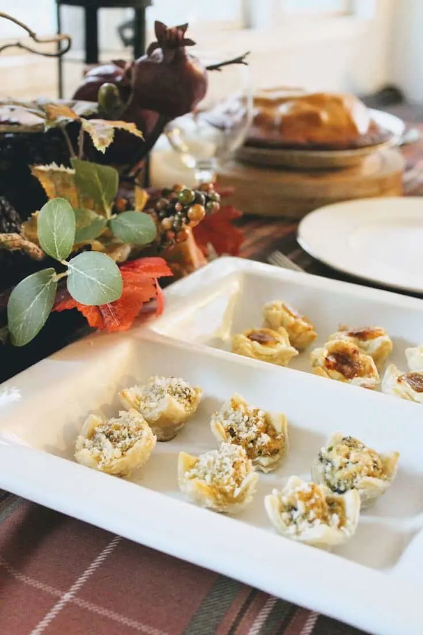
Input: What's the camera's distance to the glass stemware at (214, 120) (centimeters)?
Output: 116.4 centimeters.
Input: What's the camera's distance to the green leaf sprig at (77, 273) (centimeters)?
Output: 76.5 centimeters.
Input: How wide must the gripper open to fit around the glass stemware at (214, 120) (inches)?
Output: 3.0 inches, roughly.
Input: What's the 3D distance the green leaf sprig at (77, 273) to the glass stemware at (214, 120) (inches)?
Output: Looks like 17.7 inches.
